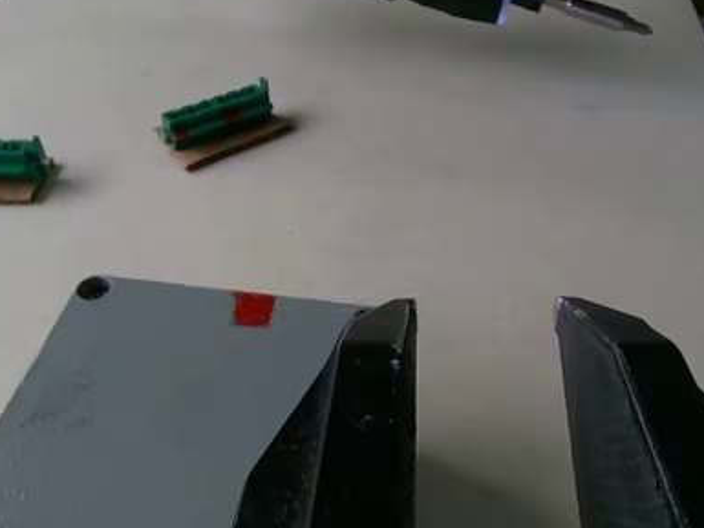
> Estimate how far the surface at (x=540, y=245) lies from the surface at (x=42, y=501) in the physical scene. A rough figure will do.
19 centimeters.
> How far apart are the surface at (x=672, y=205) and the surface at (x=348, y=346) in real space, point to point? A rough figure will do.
25 centimeters.
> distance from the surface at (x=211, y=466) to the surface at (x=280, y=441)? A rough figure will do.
8 centimeters.
